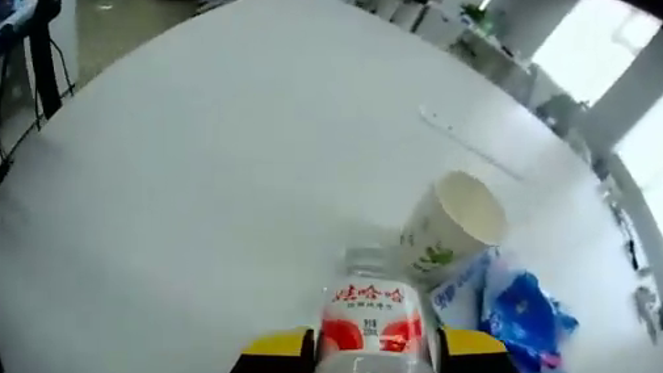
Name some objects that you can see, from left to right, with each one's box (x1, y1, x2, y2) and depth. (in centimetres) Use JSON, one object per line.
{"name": "white paper cup", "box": [399, 171, 507, 284], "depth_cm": 17.9}
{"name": "green potted plant", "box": [461, 3, 486, 25], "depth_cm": 251.8}

